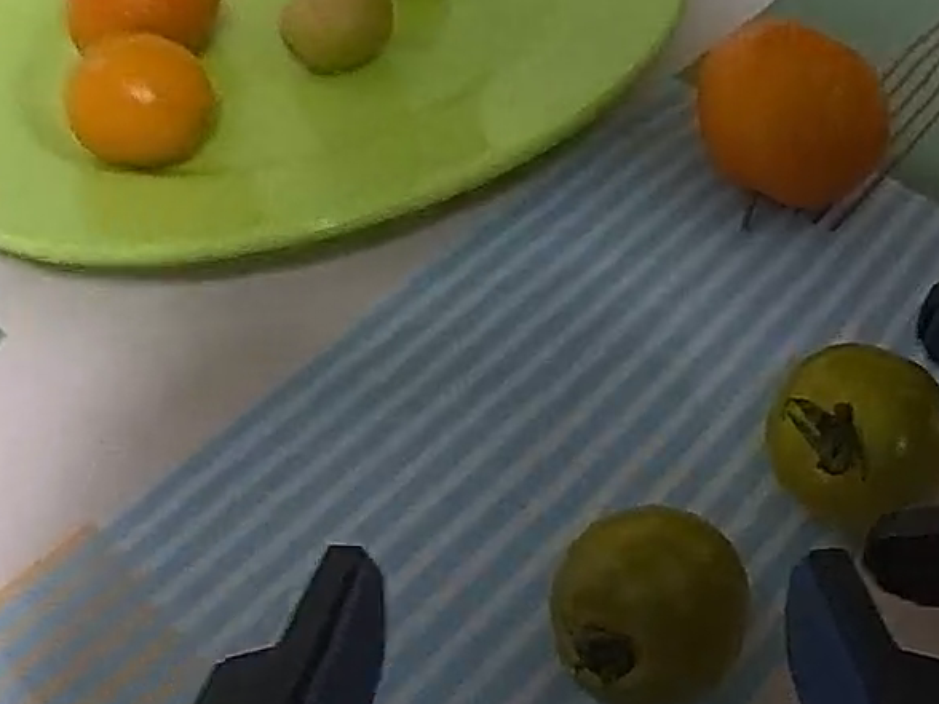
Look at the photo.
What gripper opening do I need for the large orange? 4.1 cm
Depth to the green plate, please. 18.0 cm
